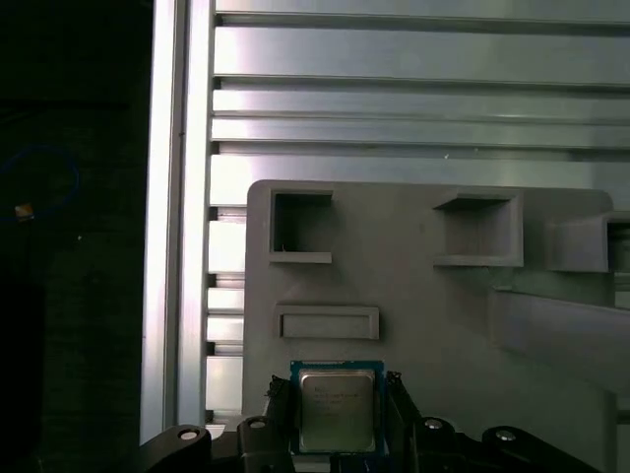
* **camera depth of the cpu at (337, 411) (millimetres):** 145
* **the grey plastic tray at (422, 315) distance to camera (millimetres):** 225
* **the spot at (243, 413) camera range (millimetres):** 221
* **3D dist the cpu at (337, 411) to the grey plastic tray at (422, 315) (millimetres):** 99
* **the spot at (455, 445) distance from lens (millimetres):** 96
* **the spot at (92, 170) observed depth (millimetres):** 1082
